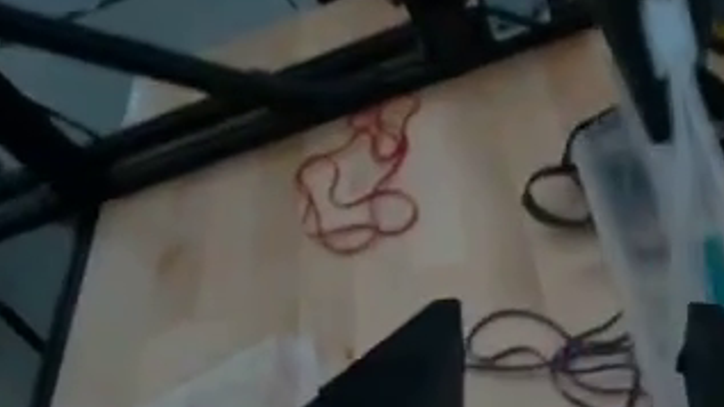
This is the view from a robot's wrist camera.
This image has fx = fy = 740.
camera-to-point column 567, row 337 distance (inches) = 17.1
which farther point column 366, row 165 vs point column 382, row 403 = point column 366, row 165
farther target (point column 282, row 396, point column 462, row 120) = point column 462, row 120
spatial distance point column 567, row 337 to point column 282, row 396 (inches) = 7.6
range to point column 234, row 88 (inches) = 25.2
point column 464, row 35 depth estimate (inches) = 24.0
